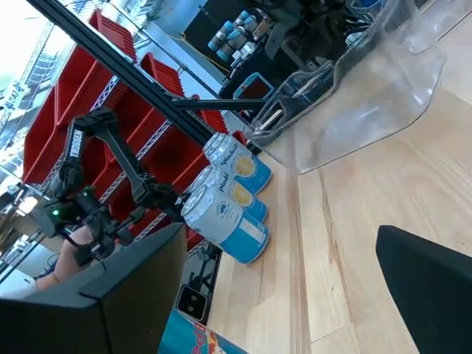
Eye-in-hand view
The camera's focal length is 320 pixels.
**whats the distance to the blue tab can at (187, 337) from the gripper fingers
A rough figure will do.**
That's about 17 centimetres.

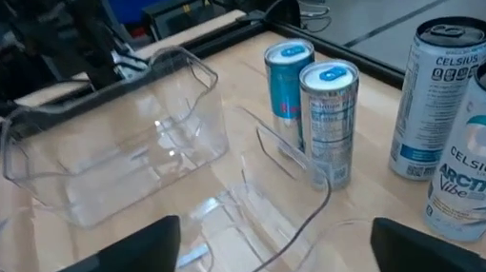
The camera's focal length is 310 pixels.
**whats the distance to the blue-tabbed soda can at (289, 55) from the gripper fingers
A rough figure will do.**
That's about 25 centimetres.

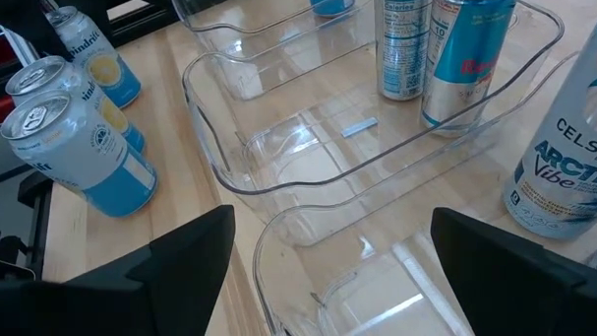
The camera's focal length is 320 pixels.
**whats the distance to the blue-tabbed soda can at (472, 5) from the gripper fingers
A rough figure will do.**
That's about 18 centimetres.

